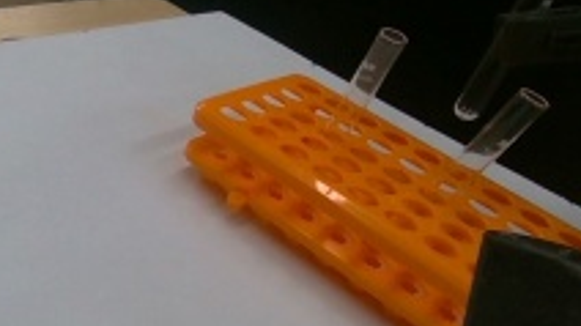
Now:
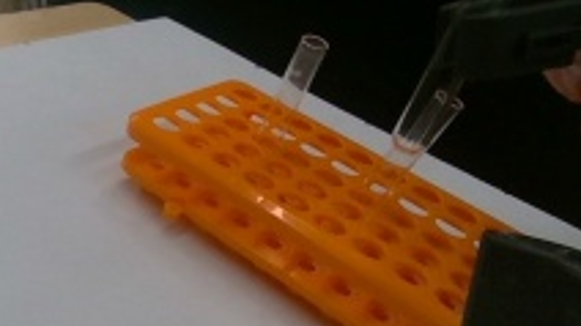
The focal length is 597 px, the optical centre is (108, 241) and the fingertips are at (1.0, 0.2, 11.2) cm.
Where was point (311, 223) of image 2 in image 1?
[380, 217]
